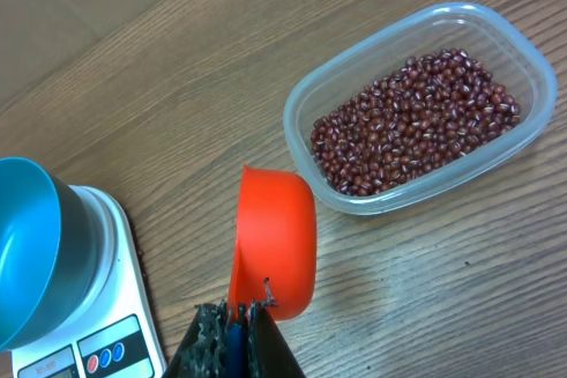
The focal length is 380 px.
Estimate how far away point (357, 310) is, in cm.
28.3
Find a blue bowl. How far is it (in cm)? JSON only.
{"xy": [8, 258], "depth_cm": 37.6}
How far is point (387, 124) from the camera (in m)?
0.271
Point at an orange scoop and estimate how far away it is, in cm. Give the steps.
Pixel: (277, 231)
Edge pixels: (235, 240), (315, 249)
Size in the image = √((315 - 235)² + (249 - 240)²) = 81 px
True size ≈ 2.8 cm
Depth = focal length · true size / size in the image = 380 · 2.8 / 81 = 13.1 cm
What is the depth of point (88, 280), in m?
0.321
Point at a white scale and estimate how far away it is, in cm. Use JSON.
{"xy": [95, 358], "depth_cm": 33.0}
